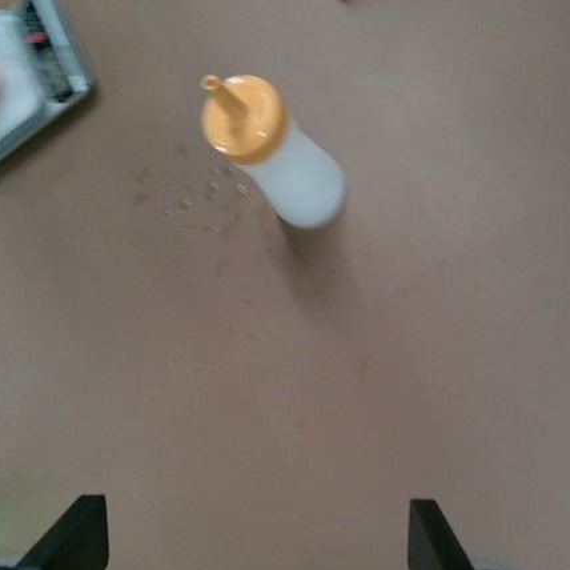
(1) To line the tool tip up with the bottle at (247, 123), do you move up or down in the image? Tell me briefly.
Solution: Go up.
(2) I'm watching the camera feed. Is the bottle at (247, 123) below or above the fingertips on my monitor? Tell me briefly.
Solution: The bottle at (247, 123) appears above the fingertips in the image.
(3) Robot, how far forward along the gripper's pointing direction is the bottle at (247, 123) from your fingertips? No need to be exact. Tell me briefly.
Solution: Close to 18 centimeters.
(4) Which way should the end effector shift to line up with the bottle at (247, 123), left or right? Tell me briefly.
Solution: I'd say left.
